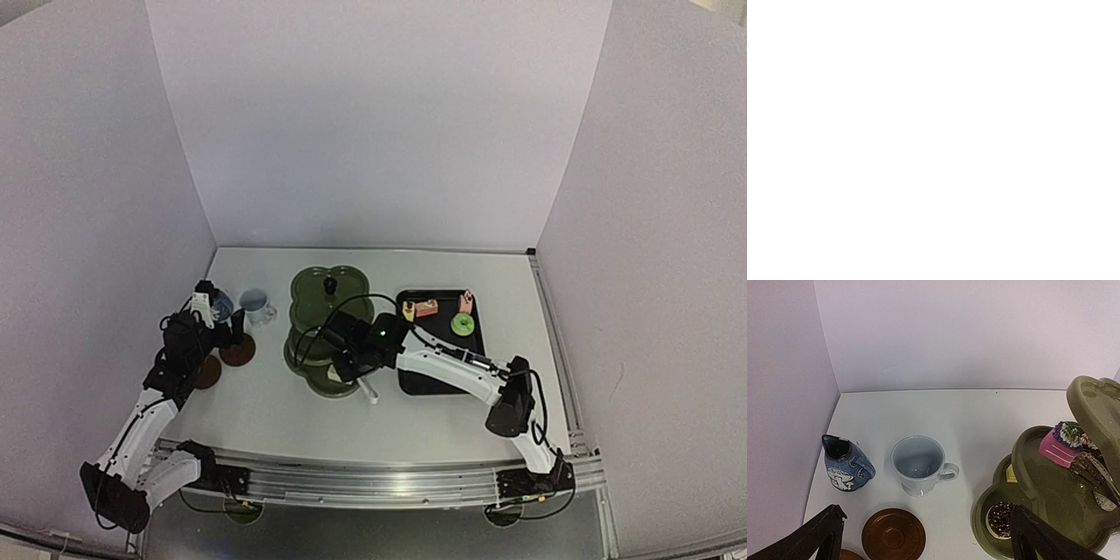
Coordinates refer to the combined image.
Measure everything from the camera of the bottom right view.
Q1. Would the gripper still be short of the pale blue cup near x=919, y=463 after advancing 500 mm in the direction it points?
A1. no

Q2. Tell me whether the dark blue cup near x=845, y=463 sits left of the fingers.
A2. yes

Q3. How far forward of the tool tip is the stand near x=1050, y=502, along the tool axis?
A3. 7.8 cm

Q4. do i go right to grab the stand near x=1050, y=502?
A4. yes

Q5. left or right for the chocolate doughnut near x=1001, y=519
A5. right

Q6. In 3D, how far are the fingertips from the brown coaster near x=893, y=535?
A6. 25.6 cm

